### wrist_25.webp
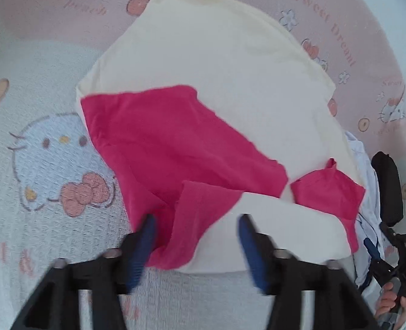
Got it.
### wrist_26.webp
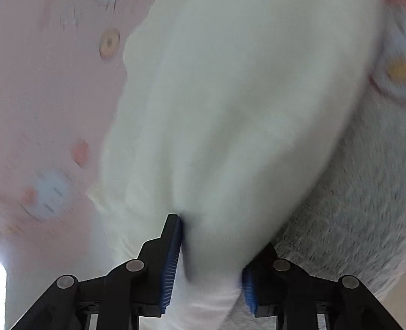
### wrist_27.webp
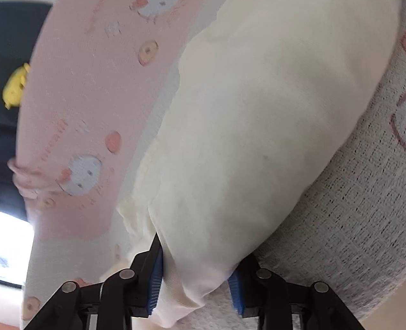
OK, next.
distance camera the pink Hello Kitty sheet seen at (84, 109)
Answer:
It's about 17.1 inches away.
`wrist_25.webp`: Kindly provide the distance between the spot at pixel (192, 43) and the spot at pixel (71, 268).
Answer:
Looks like 11.7 inches.
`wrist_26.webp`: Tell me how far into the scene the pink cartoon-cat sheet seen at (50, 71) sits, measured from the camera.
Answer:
16.3 inches.
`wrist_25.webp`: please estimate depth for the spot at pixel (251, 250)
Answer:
It's about 3.3 inches away.
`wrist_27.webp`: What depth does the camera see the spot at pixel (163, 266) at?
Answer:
Roughly 3.5 inches from the viewpoint.
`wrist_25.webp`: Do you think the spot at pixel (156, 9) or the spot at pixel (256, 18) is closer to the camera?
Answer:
I'd say the spot at pixel (156, 9).
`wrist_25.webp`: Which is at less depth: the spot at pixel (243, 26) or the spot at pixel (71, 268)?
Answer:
It's the spot at pixel (71, 268).
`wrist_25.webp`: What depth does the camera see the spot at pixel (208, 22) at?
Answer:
The spot at pixel (208, 22) sits about 10.5 inches away.
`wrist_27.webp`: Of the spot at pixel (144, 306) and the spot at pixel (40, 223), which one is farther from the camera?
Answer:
The spot at pixel (40, 223), it's more distant.
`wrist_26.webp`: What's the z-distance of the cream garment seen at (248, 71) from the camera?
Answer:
It's about 4.0 inches away.
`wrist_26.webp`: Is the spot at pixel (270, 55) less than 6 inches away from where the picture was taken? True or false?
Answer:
True.
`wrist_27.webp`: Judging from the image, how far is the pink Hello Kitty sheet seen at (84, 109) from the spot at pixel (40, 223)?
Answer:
Around 13.1 inches, point to point.
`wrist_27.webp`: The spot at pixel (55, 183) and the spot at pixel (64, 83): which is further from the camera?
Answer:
The more distant is the spot at pixel (55, 183).
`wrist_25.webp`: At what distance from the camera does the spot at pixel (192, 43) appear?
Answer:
Maybe 9.4 inches.
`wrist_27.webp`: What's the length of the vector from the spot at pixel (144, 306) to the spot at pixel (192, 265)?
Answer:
approx 1.4 inches
